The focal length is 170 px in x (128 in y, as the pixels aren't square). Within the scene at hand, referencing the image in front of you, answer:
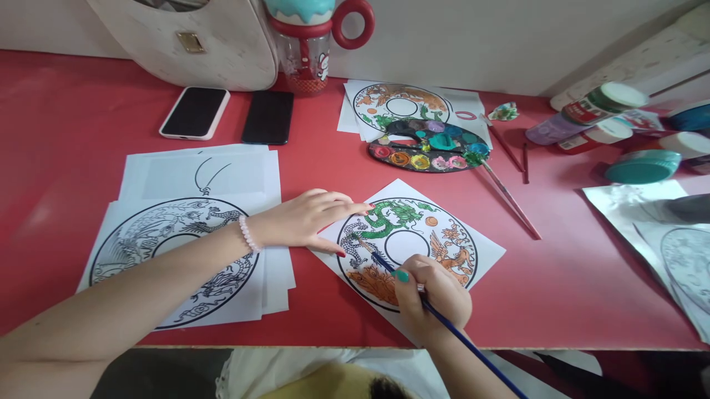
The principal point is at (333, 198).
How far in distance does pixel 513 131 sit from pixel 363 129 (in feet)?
1.011

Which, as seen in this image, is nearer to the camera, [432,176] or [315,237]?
[315,237]

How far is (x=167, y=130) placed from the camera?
28.4 cm

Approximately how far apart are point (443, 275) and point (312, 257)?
0.486ft

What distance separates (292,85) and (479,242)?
1.550ft

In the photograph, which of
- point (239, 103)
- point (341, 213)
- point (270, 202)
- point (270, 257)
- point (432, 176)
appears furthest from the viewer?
point (239, 103)

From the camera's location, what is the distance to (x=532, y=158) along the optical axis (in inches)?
12.68

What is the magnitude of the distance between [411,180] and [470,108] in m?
0.273

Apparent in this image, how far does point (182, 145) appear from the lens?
28.5 centimetres

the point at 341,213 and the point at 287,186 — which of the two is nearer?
the point at 341,213

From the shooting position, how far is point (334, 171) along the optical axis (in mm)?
283

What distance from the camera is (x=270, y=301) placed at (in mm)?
204

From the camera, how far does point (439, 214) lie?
0.868 feet

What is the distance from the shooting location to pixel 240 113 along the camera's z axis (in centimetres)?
31.7

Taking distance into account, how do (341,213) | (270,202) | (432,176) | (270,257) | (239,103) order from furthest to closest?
(239,103) → (432,176) → (270,202) → (270,257) → (341,213)

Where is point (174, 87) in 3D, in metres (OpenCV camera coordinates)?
(-0.299, -0.277, 0.328)

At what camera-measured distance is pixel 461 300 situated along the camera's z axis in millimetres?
137

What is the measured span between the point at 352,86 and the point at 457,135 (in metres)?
0.252

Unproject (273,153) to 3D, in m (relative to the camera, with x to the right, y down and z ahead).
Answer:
(-0.100, -0.098, 0.289)

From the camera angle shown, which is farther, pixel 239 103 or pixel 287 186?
pixel 239 103

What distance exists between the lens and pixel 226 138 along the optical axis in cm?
29.4

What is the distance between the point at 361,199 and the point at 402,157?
125mm

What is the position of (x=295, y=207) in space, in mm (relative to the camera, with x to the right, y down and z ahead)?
(-47, 15, 217)
